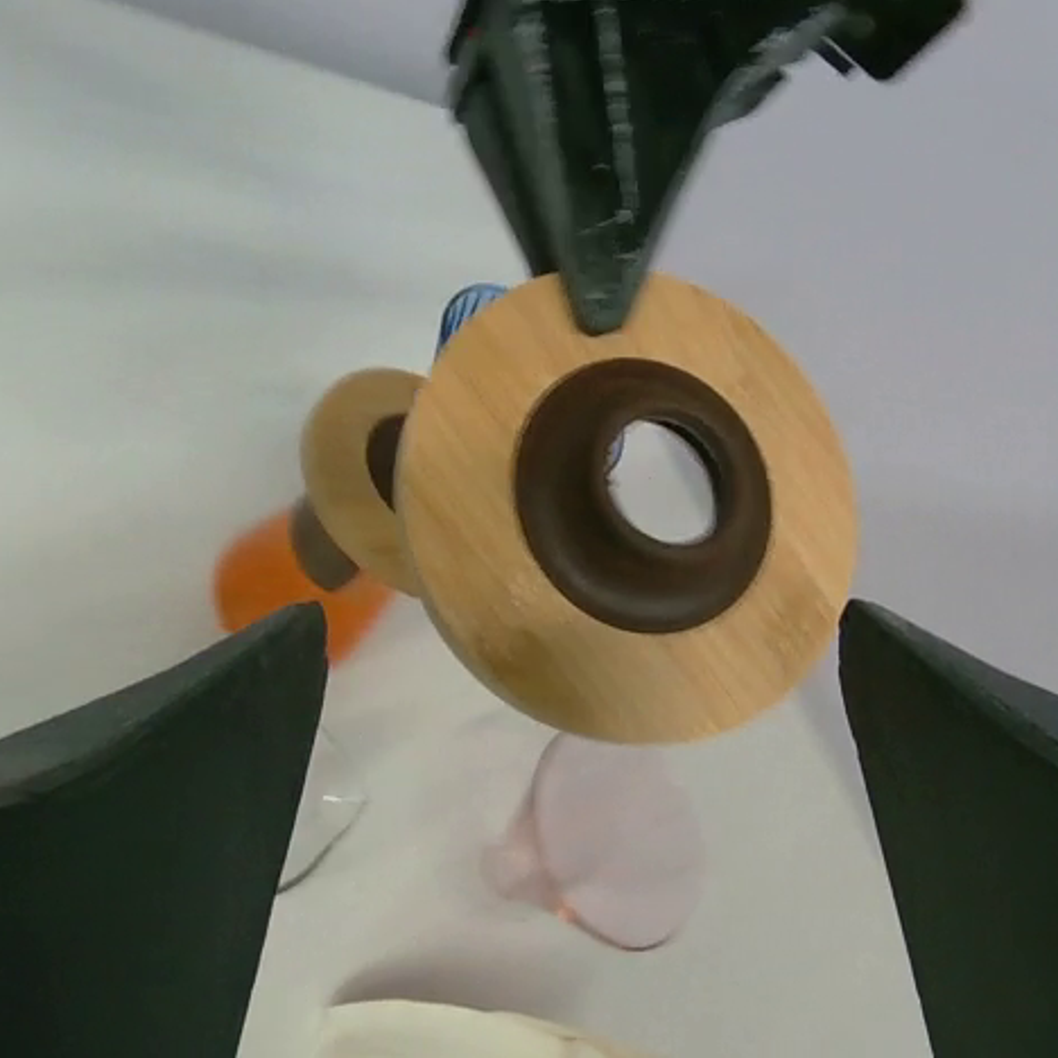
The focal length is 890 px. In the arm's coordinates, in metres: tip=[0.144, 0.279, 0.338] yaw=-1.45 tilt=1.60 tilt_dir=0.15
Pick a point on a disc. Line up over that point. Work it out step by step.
Disc: at (618, 634)
Going straight down, the gripper lands at: (38, 987)
Error right in the image ≈ 0.039 m
Error up in the image ≈ 0.032 m
Image right, in the arm's axes = (cos(yaw), sin(yaw)) = (cos(-1.45), sin(-1.45)) = (0.121, -0.993)
Image up, in the arm's axes = (-sin(yaw), cos(yaw)) = (0.993, 0.121)
Move = error right * image right + error up * image up = 0.039 * (0.121, -0.993) + 0.032 * (0.993, 0.121) = (0.036, -0.035) m
Target = tip + move = (0.144, 0.279) + (0.036, -0.035) = (0.180, 0.244) m
Length of the move = sqrt(0.036^2 + (-0.035)^2) = 0.050 m
Lined up already (within 0.02 m)? 0.050 >= 0.02, so no
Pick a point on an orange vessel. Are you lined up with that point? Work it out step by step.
Orange vessel: at (283, 561)
Going straight down, the gripper lands at: (38, 987)
Error right in the image ≈ 0.031 m
Error up in the image ≈ 0.199 m
Image right, in the arm's axes = (cos(yaw), sin(yaw)) = (cos(-1.45), sin(-1.45)) = (0.121, -0.993)
Image up, in the arm's axes = (-sin(yaw), cos(yaw)) = (0.993, 0.121)
Move = error right * image right + error up * image up = 0.031 * (0.121, -0.993) + 0.199 * (0.993, 0.121) = (0.201, -0.007) m
Target = tip + move = (0.144, 0.279) + (0.201, -0.007) = (0.345, 0.272) m
Length of the move = sqrt(0.201^2 + (-0.007)^2) = 0.201 m
Lined up (within 0.02 m)? 0.201 >= 0.02, so no
